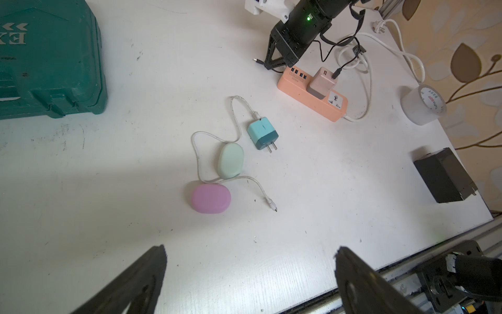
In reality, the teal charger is 4.5 cm wide.
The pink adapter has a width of 4.2 cm.
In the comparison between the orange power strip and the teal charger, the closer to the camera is the teal charger.
